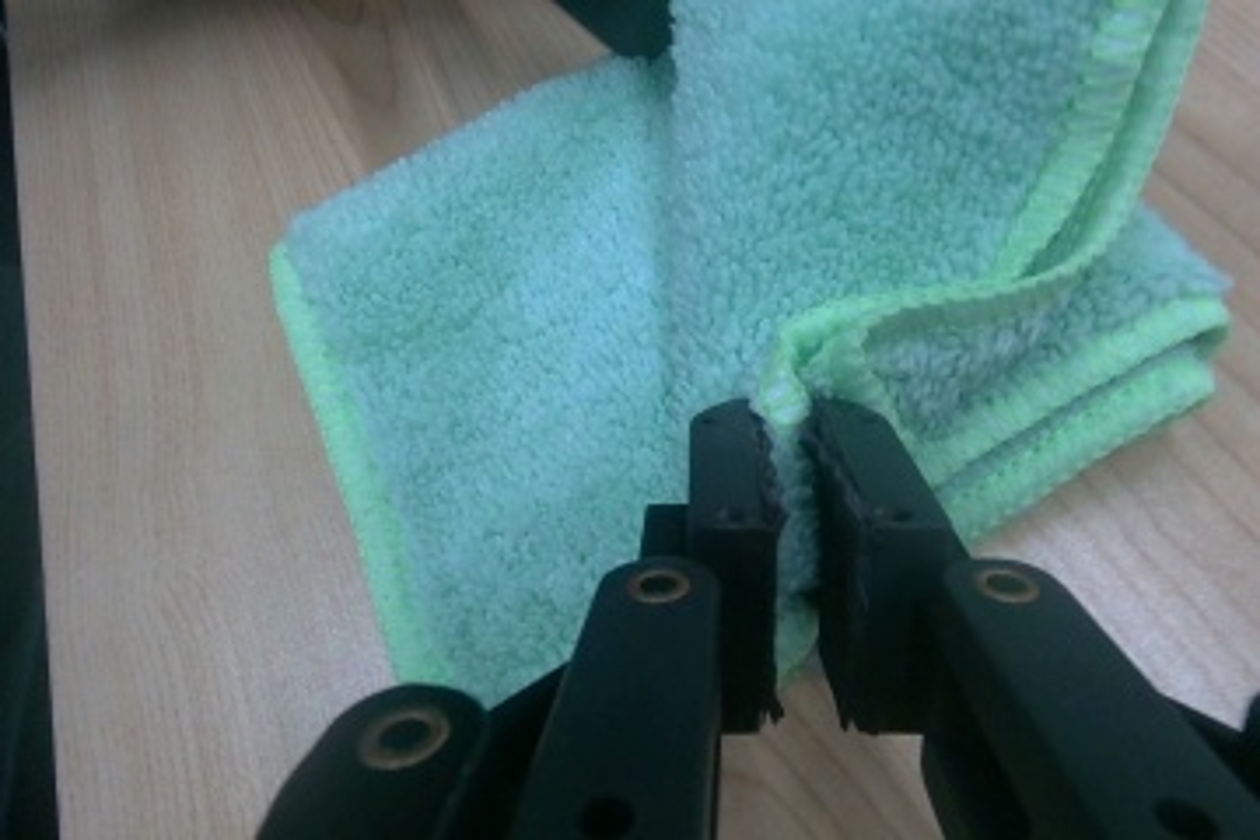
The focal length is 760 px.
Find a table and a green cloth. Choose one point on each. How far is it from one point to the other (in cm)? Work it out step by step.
Table: pixel (155, 435), depth ~ 15.7 cm
Green cloth: pixel (554, 334), depth ~ 13.1 cm
Offset across the image ~ 9.0 cm
Depth offset = 15.7 - 13.1 = 2.6 cm
Straight-line distance = sqrt(offset across the image**2 + depth offset**2) = sqrt(9.0**2 + 2.6**2) = 9.4 cm
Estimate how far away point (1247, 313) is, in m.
0.126
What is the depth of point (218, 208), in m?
0.184
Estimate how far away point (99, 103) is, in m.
0.213
